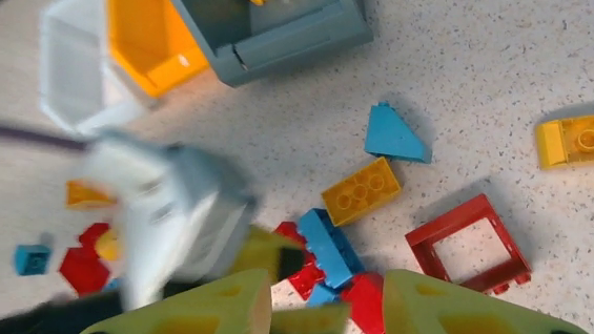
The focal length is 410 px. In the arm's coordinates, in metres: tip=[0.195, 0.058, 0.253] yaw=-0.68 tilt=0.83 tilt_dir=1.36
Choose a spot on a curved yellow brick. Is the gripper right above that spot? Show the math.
Curved yellow brick: pixel (590, 140)
Spot straight below the gripper: (473, 257)
Offset right in the picture ≈ 0.085 m
Offset up in the picture ≈ 0.075 m
Picture right, in the arm's axes = (cos(yaw), sin(yaw)) = (cos(-0.68), sin(-0.68)) = (0.778, -0.629)
Picture up, in the arm's axes = (-sin(yaw), cos(yaw)) = (0.629, 0.778)
Move = offset right × picture right + offset up × picture up = 0.085 × (0.778, -0.629) + 0.075 × (0.629, 0.778) = (0.113, 0.005) m
Goal = tip + move = (0.195, 0.058) + (0.113, 0.005) = (0.308, 0.063) m
Distance to move = √(0.113² + 0.005²) = 0.113 m
Lined up (within 0.02 m)? 0.113 ≥ 0.02, so no
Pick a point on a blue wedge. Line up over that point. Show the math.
Blue wedge: pixel (393, 136)
Spot straight below the gripper: (473, 257)
Offset right in the picture ≈ -0.046 m
Offset up in the picture ≈ 0.092 m
Picture right, in the arm's axes = (cos(yaw), sin(yaw)) = (cos(-0.68), sin(-0.68)) = (0.778, -0.629)
Picture up, in the arm's axes = (-sin(yaw), cos(yaw)) = (0.629, 0.778)
Move = offset right × picture right + offset up × picture up = -0.046 × (0.778, -0.629) + 0.092 × (0.629, 0.778) = (0.022, 0.101) m
Goal = tip + move = (0.195, 0.058) + (0.022, 0.101) = (0.217, 0.159) m
Distance to move = √(0.022² + 0.101²) = 0.103 m
Lined up to begin with (within 0.02 m)? 0.103 ≥ 0.02, so no
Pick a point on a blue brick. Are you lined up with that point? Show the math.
Blue brick: pixel (329, 247)
Spot straight below the gripper: (473, 257)
Offset right in the picture ≈ -0.104 m
Offset up in the picture ≈ 0.008 m
Picture right, in the arm's axes = (cos(yaw), sin(yaw)) = (cos(-0.68), sin(-0.68)) = (0.778, -0.629)
Picture up, in the arm's axes = (-sin(yaw), cos(yaw)) = (0.629, 0.778)
Move = offset right × picture right + offset up × picture up = -0.104 × (0.778, -0.629) + 0.008 × (0.629, 0.778) = (-0.076, 0.072) m
Goal = tip + move = (0.195, 0.058) + (-0.076, 0.072) = (0.119, 0.130) m
Distance to move = √((-0.076)² + 0.072²) = 0.105 m
Lined up (within 0.02 m)? 0.105 ≥ 0.02, so no
